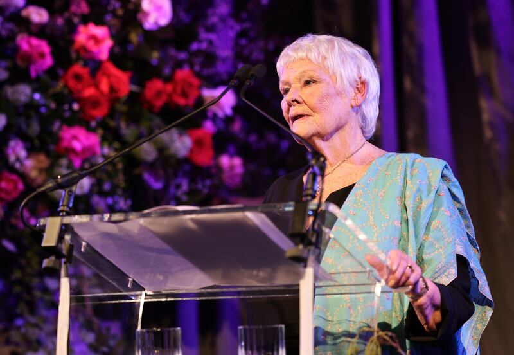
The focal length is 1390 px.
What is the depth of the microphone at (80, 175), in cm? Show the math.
Opposite edges: (47, 191), (254, 68)
True size parallel to the image plane ≈ 39.4 cm
Size in the image = √((254 - 47)² + (191 - 68)²) = 241 px
Distance from the camera = focal length × true size / size in the image = 1390 × 39.4 / 241 = 227.2 cm
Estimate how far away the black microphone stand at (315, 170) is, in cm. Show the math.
Opposite edges: (263, 65), (319, 255)
True size parallel to the image plane ≈ 27.6 cm
Size in the image = √((319 - 263)² + (255 - 65)²) = 198 px
Distance from the camera = focal length × true size / size in the image = 1390 × 27.6 / 198 = 193.8 cm
